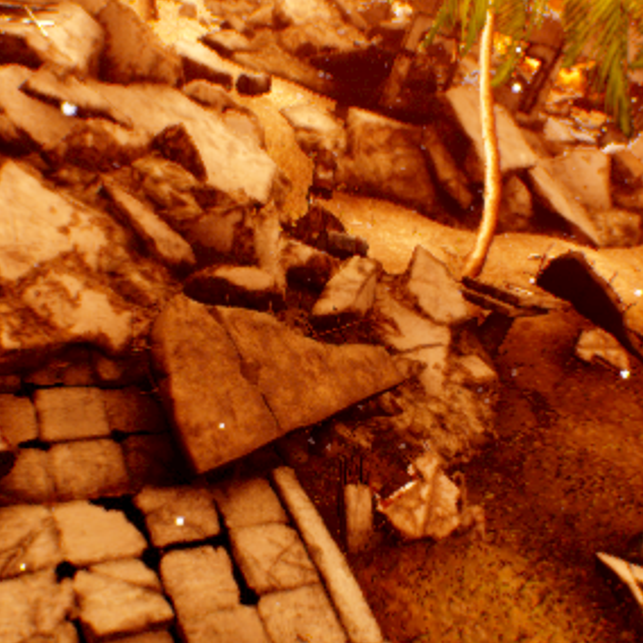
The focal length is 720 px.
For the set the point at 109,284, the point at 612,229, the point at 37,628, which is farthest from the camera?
the point at 612,229

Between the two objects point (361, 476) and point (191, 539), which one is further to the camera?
point (361, 476)

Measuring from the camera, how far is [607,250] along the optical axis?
757 inches

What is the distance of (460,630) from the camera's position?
7.97 meters

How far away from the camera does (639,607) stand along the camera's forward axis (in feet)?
30.3

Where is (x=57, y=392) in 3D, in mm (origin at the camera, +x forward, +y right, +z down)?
(8761, -3199, 887)

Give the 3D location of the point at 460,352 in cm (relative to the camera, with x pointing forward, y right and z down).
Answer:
(1316, 253, 59)

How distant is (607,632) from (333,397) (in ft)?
15.5

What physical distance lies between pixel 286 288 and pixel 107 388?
3.09m

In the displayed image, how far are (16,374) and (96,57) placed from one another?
317 inches

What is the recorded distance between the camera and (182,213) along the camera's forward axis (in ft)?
38.2

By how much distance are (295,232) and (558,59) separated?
1025 cm

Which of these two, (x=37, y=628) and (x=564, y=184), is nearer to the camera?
(x=37, y=628)

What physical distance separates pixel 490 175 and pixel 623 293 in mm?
4909

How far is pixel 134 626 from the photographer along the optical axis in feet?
21.6

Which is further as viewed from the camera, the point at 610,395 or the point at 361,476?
the point at 610,395

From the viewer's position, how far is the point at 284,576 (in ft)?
24.7

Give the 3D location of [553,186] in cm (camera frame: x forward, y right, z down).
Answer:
(1923, 608, -347)

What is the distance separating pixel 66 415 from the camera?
28.1 feet

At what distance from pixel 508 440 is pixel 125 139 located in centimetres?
817

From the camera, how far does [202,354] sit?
28.2 feet

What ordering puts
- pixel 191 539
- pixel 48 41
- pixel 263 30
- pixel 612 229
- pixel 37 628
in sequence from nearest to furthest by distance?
pixel 37 628
pixel 191 539
pixel 48 41
pixel 612 229
pixel 263 30

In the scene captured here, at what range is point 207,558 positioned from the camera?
7.52 m
